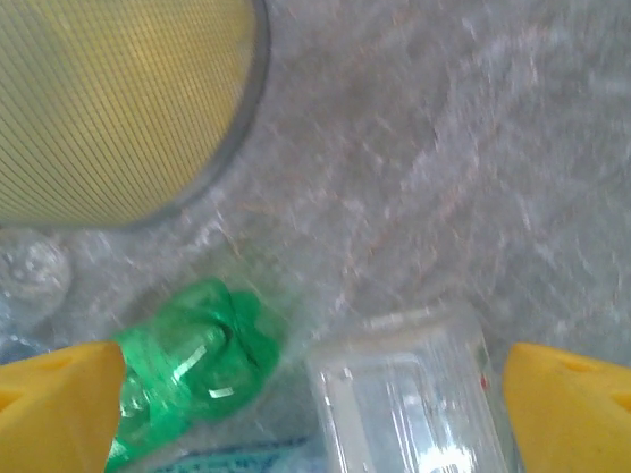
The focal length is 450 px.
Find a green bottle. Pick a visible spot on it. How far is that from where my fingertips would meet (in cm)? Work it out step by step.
Where the fingertips would meet: pixel (315, 363), depth ~ 9.3 cm
Green bottle: pixel (201, 359), depth ~ 18.5 cm
Ahead = object depth - fingertip depth = 18.5 - 9.3 = 9.2 cm
Right of the fingertips ~ -4.7 cm
Down from the fingertips ~ 3.2 cm
Distance = sqrt(ahead**2 + right**2 + down**2) = sqrt(9.2**2 + (-4.7)**2 + 3.2**2) = 10.8 cm
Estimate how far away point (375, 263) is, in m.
0.215
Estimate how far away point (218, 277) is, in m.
0.254
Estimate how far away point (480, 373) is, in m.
0.143
